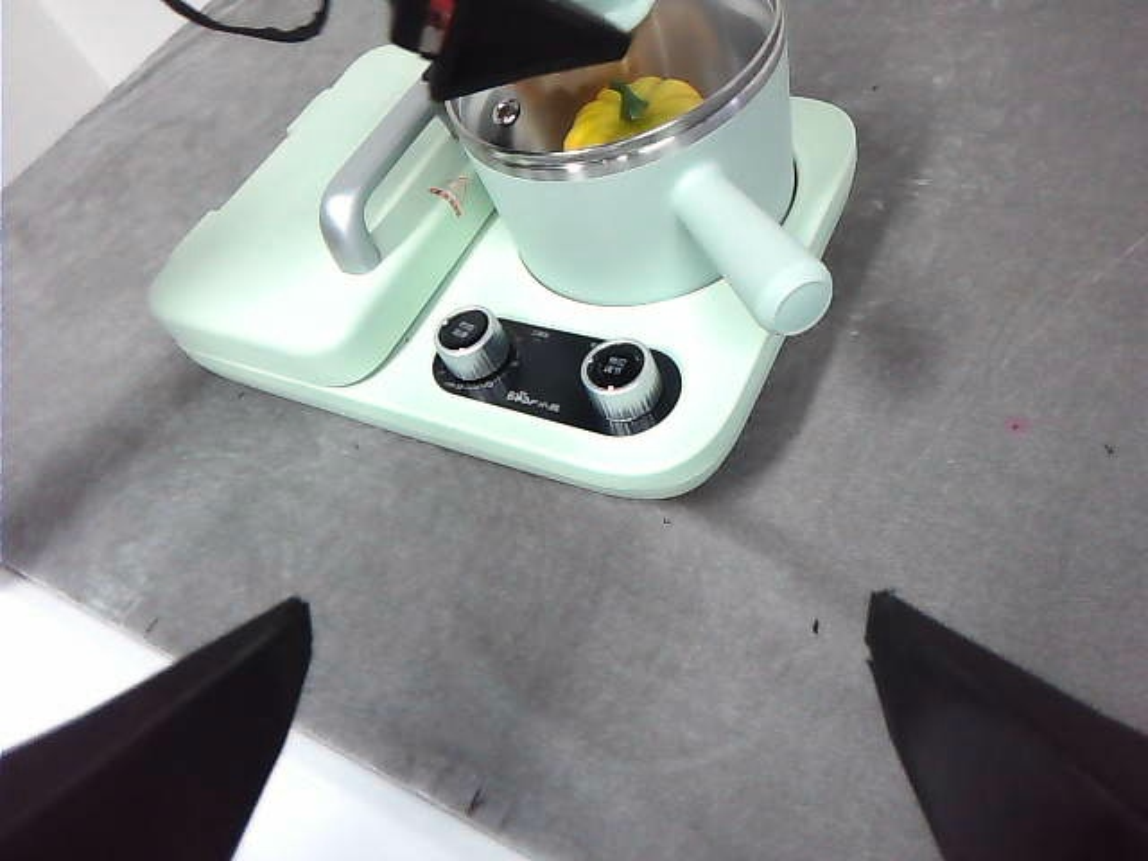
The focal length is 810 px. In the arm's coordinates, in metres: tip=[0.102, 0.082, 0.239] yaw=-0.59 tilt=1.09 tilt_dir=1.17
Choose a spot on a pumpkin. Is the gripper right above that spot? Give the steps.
Pumpkin: at (626, 112)
Going straight down, the gripper lands: below the picture
Offset right in the picture ≈ -0.015 m
Offset up in the picture ≈ 0.305 m
Picture right, in the arm's axes = (cos(yaw), sin(yaw)) = (cos(-0.59), sin(-0.59)) = (0.831, -0.556)
Picture up, in the arm's axes = (-sin(yaw), cos(yaw)) = (0.556, 0.831)
Move = offset right · picture right + offset up · picture up = -0.015 · (0.831, -0.556) + 0.305 · (0.556, 0.831) = (0.157, 0.262) m
Target = tip + move = (0.102, 0.082) + (0.157, 0.262) = (0.259, 0.344) m
Length of the move = √(0.157² + 0.262²) = 0.305 m
Lined up (within 0.02 m)? 0.305 ≥ 0.02, so no
